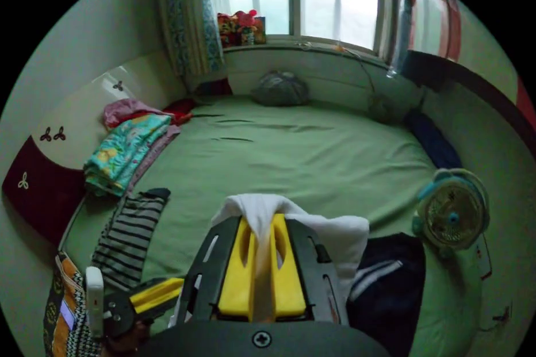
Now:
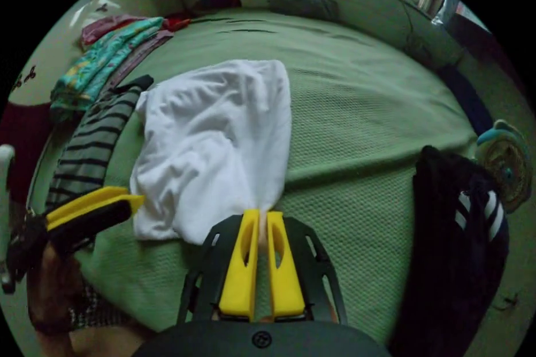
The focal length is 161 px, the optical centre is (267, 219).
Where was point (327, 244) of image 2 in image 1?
[262, 299]
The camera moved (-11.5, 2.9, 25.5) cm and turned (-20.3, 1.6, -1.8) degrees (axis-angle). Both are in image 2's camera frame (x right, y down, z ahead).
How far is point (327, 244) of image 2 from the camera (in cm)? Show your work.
In image 1: (262, 299)
Lens distortion: too large to triangulate
Depth by eye ~ 21.5 cm
